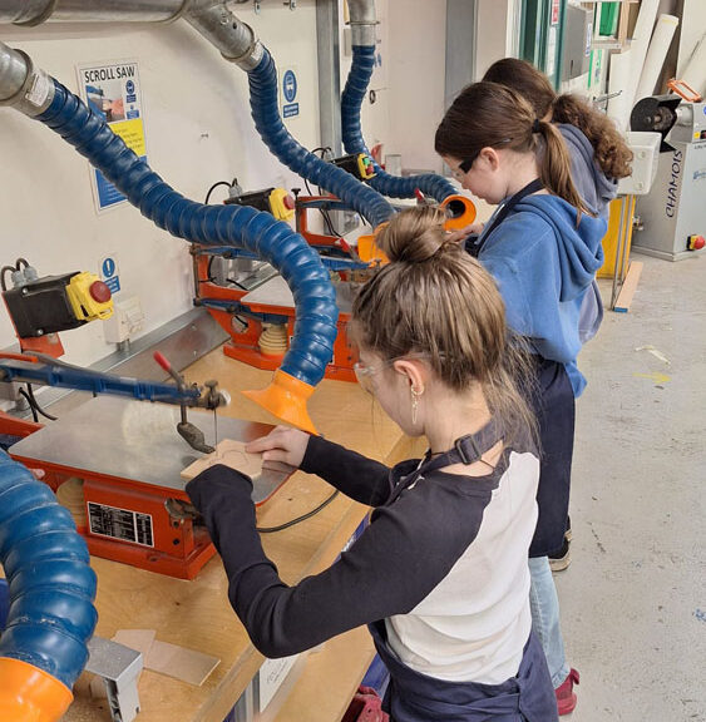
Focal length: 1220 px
<question>hey which is further back, the point at (x=385, y=523) or the black cable near (x=299, y=518)
Format: JSON</question>
<answer>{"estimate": "black cable near (x=299, y=518)"}</answer>
<question>Calculate the distance from the point at (x=385, y=523) to the flexible ducting hose near (x=220, y=233). (Unit: meters) Format: JSON</question>
<answer>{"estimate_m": 0.90}</answer>
<question>How far back from the lens is the point at (x=90, y=411)? (Unit: meters) Format: JSON</question>
<answer>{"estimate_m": 2.18}</answer>
<question>Guess how far the flexible ducting hose near (x=220, y=233) is from the lens. (Unit: meters) Format: JSON</question>
<answer>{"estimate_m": 2.36}</answer>
